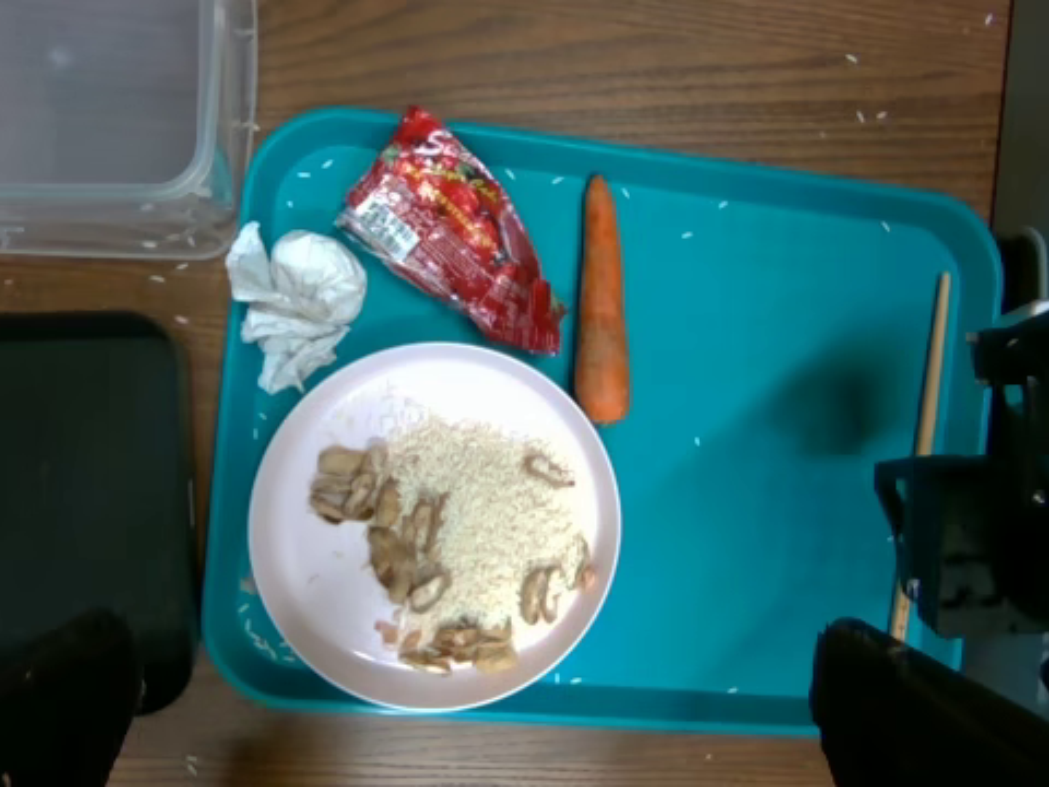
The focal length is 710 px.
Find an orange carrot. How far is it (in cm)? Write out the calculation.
Location: (599, 363)
Edges: (603, 180), (603, 423)
Size in pixels = 423 − 180 = 243 px
True size ≈ 12.7 cm
Distance from the camera = focal length × true size / size in pixels = 710 × 12.7 / 243 = 37.1 cm
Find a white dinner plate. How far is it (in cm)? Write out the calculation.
Location: (460, 383)
Edges: (250, 527), (619, 527)
Size in pixels = 619 − 250 = 369 px
True size ≈ 18.7 cm
Distance from the camera = focal length × true size / size in pixels = 710 × 18.7 / 369 = 36.0 cm
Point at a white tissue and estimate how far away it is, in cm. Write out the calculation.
Location: (298, 291)
Edges: (287, 234), (319, 368)
Size in pixels = √((319 − 287)² + (368 − 234)²) = 138 px
True size ≈ 6.6 cm
Distance from the camera = focal length × true size / size in pixels = 710 × 6.6 / 138 = 34.0 cm
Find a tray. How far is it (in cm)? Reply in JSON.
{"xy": [785, 261], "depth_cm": 39.2}
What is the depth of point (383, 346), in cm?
36.9
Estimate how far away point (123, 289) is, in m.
0.36
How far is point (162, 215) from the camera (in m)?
0.30
